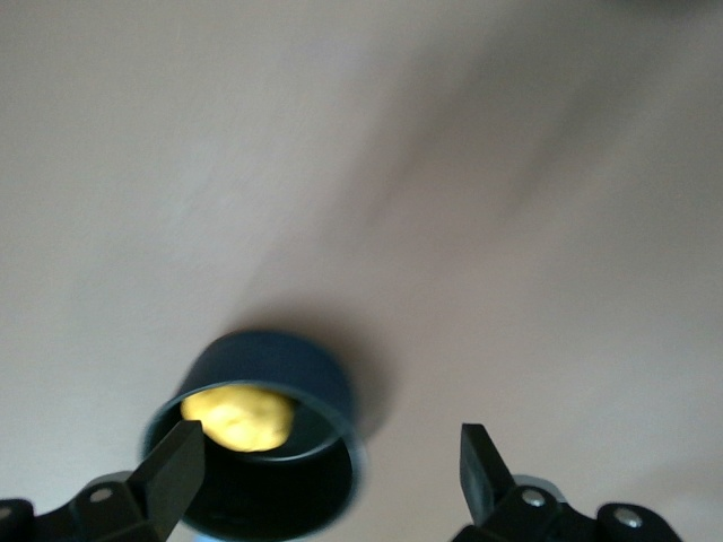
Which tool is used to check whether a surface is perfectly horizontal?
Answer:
A spirit level
From the camera's point of view, is the spot @ 271,360 or pixel 368,411 farther away? Tell me briefly.
Answer:
It's pixel 368,411.
From the camera, how far is the potato @ 237,416? No need to be exact. Tell me briefly.
Answer:
345 millimeters, roughly.
Estimate, in the real 3D scene, the distance from the potato @ 237,416 to the spot @ 271,360. No need to be exact. Tell me briefly.
Answer:
That's roughly 56 millimeters.
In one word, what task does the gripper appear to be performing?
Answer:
Grasping
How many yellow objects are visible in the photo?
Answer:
One
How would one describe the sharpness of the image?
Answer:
Somewhat blurry
